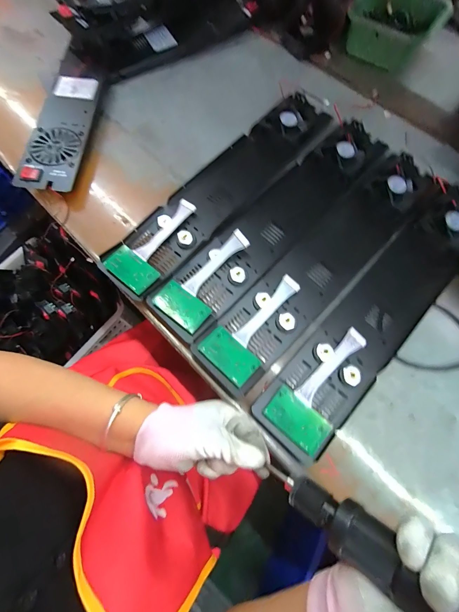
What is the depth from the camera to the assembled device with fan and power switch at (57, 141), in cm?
51.5
